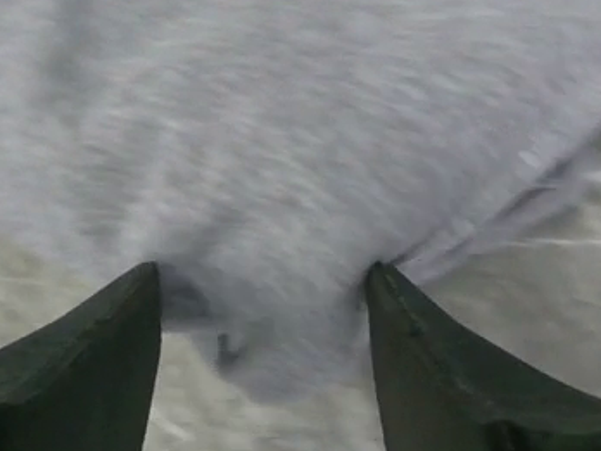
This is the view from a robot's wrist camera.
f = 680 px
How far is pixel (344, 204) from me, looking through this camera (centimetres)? 16.7
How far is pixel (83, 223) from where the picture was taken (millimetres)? 186
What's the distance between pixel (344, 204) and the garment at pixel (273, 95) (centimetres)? 3.2
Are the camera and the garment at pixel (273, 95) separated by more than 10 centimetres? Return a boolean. true
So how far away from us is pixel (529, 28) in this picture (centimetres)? 15.6
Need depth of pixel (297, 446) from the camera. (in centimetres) 23.0
